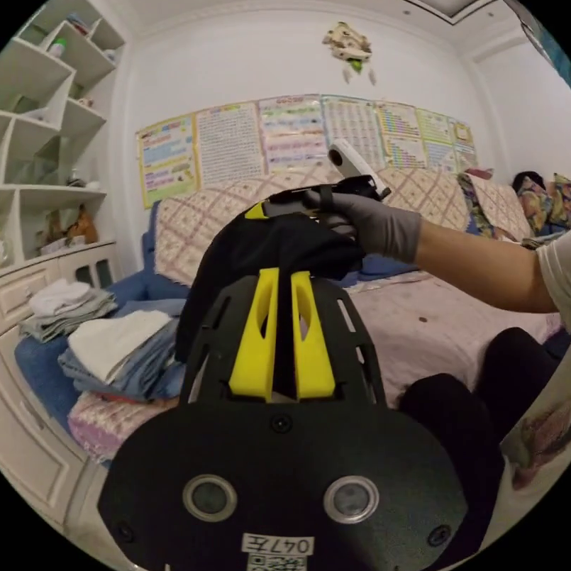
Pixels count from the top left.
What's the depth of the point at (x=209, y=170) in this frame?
About 202.2 cm from the camera.

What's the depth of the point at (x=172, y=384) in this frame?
About 71.6 cm from the camera.

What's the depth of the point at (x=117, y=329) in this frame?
About 73.5 cm from the camera.

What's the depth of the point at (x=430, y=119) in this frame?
About 190.1 cm from the camera.

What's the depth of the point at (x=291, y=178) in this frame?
About 161.5 cm from the camera.

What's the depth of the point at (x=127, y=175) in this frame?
About 191.1 cm from the camera.

